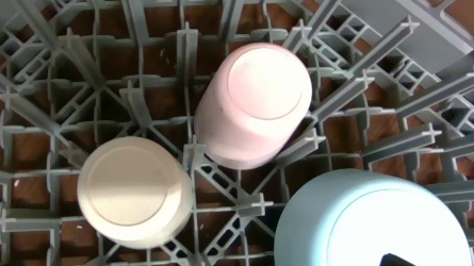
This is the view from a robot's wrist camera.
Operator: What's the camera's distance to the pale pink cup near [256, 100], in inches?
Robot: 7.9 inches
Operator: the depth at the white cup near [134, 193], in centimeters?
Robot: 18.8 centimeters
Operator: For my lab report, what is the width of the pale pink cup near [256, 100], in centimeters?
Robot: 5.7 centimeters
